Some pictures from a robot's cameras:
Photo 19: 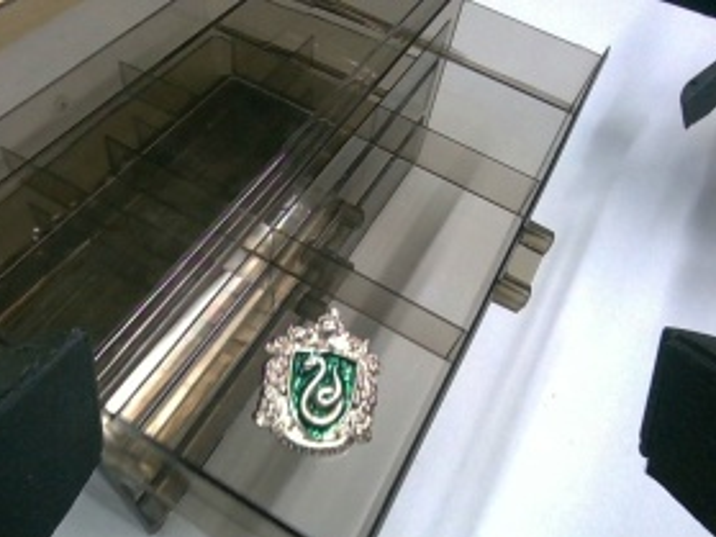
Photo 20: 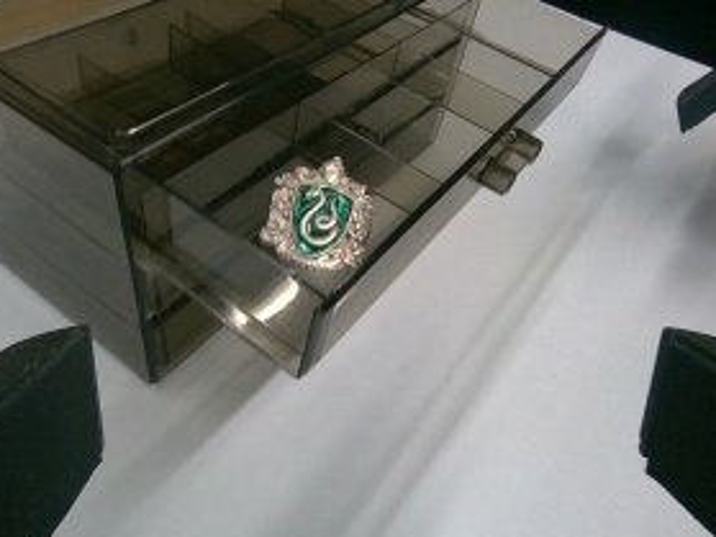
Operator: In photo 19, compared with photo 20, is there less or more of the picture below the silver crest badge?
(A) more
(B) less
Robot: B
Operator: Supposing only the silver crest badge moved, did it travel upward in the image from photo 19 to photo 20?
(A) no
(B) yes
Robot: B
